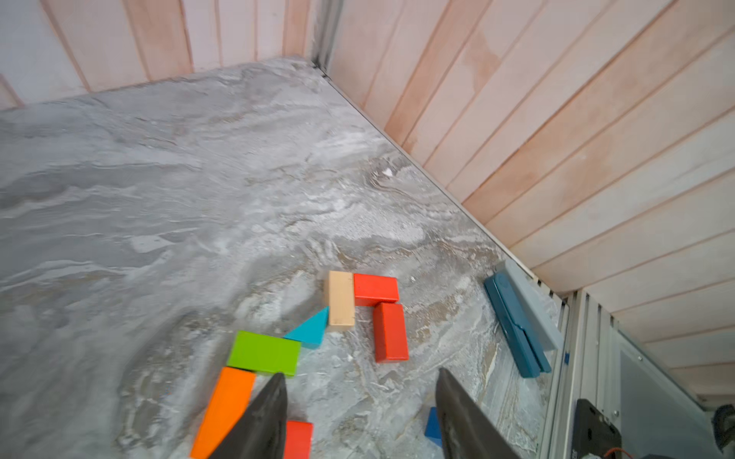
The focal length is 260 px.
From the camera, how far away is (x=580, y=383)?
0.39 m

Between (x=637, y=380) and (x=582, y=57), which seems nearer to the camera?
(x=582, y=57)

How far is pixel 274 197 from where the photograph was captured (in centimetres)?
35.2

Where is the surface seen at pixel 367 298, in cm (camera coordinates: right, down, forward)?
(0.8, 7.1, 30.3)

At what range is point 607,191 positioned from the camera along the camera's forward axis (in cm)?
41.7

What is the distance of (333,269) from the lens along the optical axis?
1.095 ft

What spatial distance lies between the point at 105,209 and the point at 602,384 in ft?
2.35

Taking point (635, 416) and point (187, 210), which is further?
point (635, 416)

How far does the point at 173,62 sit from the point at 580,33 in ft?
1.90

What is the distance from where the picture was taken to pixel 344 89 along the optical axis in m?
0.60

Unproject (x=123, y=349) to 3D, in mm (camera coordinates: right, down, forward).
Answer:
(-207, 94, 223)

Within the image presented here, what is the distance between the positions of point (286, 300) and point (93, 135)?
0.954ft

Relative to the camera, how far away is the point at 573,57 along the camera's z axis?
0.36 metres

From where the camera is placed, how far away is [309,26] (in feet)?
1.73

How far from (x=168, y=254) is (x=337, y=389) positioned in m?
0.22

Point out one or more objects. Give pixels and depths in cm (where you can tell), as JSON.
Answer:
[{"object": "small blue block", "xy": [432, 423]}, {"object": "dark blue bar", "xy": [512, 329], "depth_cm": 37.4}, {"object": "grey bar", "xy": [532, 310], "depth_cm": 39.8}]

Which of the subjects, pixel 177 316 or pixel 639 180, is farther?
pixel 639 180

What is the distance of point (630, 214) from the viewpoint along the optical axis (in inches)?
16.32
